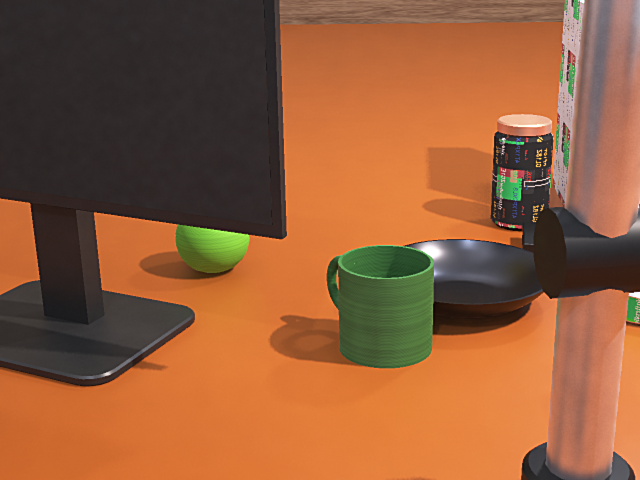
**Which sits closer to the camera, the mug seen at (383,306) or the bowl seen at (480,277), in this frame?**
the mug

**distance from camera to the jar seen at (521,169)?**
45.4 in

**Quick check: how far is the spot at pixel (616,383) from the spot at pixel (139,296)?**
22.2 in

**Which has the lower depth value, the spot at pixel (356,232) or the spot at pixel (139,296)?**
the spot at pixel (139,296)

